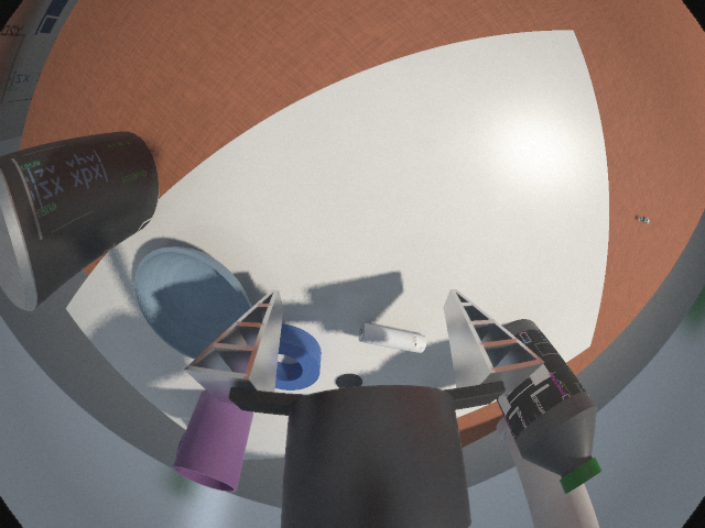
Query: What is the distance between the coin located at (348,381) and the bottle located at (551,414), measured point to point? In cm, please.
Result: About 16.7 centimetres.
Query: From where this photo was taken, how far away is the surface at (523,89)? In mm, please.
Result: About 115 millimetres.
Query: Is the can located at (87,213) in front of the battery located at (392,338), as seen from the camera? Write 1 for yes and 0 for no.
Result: 1
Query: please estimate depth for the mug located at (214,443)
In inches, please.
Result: About 6.9 inches.
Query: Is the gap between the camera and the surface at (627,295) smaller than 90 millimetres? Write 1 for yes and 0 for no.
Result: 0
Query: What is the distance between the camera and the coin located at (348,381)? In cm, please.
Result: About 21.7 centimetres.
